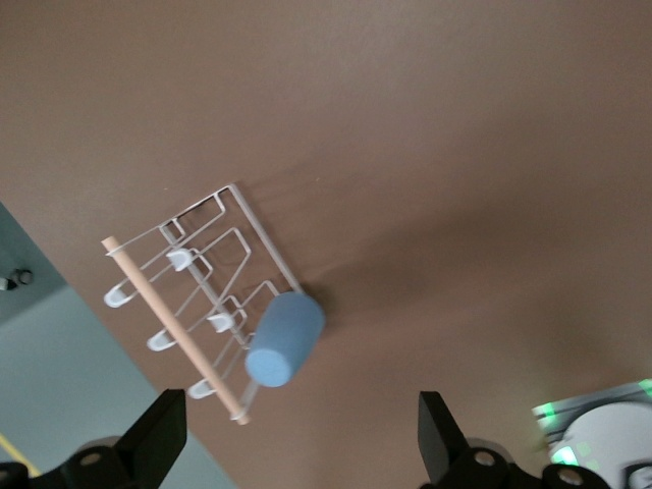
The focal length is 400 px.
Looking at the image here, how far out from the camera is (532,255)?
1.611 ft

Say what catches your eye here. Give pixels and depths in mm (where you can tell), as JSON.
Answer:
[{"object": "white wire rack", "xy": [264, 236]}, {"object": "pale wooden rod", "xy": [174, 326], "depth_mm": 418}, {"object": "light-blue cup", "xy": [285, 339], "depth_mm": 452}]

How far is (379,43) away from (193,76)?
225mm

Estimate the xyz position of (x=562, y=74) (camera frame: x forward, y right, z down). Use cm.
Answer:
(41.0, 24.5, -18.3)

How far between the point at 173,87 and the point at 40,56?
0.181 metres

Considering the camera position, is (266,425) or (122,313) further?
(266,425)

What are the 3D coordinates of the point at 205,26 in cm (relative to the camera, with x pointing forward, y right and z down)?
(45.1, -14.3, -25.6)

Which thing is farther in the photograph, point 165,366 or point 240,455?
point 240,455

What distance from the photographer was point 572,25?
39.3cm

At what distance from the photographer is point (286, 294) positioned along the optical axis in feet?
1.789

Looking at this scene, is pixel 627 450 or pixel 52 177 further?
pixel 52 177

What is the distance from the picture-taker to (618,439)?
1.670ft

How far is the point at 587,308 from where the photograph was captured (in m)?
0.506

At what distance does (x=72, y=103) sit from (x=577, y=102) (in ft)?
2.006

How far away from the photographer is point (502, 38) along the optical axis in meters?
0.407

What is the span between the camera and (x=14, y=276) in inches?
70.21

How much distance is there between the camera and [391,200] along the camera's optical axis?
1.620 ft

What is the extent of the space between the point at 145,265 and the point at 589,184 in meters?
0.602
